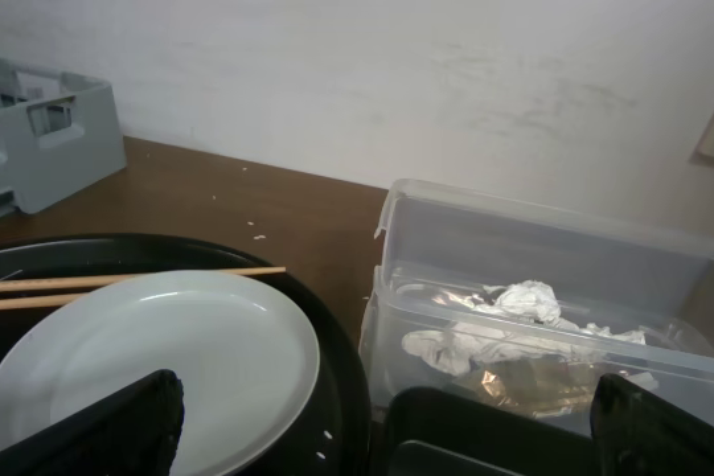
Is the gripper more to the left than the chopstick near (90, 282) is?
no
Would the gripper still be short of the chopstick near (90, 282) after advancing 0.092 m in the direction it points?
yes
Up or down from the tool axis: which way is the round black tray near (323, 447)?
down
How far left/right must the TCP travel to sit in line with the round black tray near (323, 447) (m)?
0.038 m to the left
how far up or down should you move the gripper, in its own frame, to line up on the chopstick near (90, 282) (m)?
0.101 m down
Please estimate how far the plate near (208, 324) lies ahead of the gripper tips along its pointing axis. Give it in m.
0.200 m
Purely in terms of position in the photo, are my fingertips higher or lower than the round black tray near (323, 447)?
higher
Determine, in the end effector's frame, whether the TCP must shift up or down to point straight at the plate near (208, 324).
down
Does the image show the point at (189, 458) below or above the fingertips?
below
